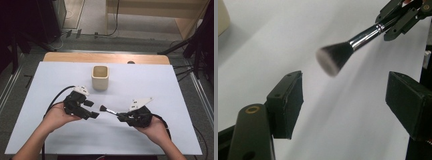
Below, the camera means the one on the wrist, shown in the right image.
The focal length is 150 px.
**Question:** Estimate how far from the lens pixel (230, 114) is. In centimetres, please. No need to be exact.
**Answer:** I'd estimate 17 centimetres.

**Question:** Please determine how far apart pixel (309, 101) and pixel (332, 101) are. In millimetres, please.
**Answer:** My estimate is 33 millimetres.

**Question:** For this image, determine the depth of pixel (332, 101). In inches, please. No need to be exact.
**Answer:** Pixel (332, 101) sits about 8 inches away.

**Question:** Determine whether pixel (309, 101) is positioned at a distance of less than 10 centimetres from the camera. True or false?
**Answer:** False.

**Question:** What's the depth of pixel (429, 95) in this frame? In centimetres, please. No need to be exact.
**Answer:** Around 7 centimetres.

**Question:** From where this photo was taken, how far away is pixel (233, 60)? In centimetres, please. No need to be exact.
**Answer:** The depth is 19 centimetres.

